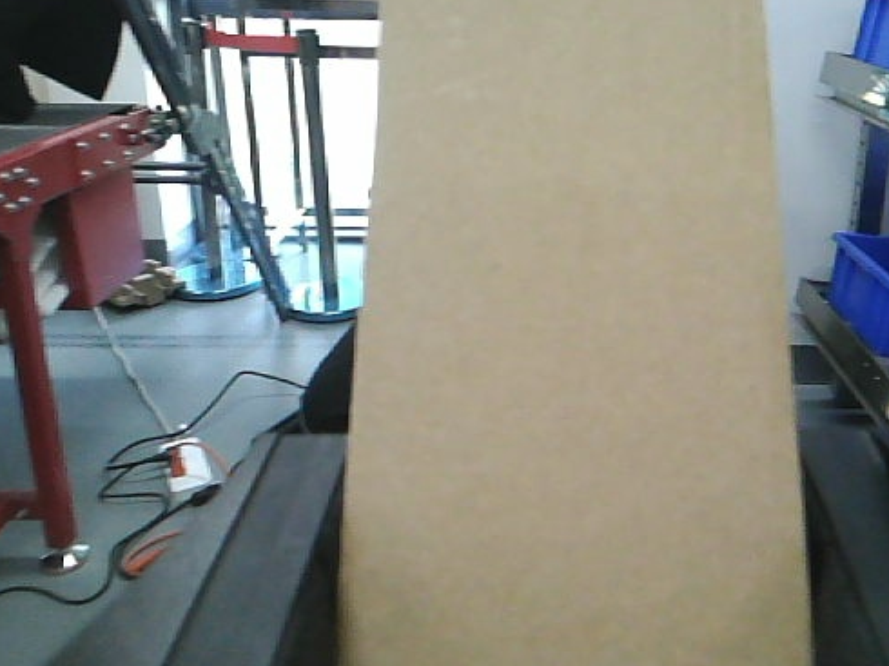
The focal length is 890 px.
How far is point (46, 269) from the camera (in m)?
1.609
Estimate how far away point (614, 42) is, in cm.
9.5
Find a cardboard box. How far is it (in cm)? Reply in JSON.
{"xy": [572, 202], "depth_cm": 9.1}
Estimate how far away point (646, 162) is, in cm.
9.2
